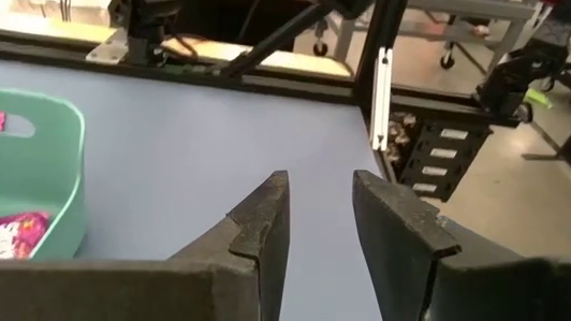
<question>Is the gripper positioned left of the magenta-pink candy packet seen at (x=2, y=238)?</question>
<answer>No</answer>
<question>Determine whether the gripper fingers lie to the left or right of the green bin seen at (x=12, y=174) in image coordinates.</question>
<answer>right</answer>
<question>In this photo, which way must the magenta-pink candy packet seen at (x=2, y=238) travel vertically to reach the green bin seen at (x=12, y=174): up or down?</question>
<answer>up</answer>
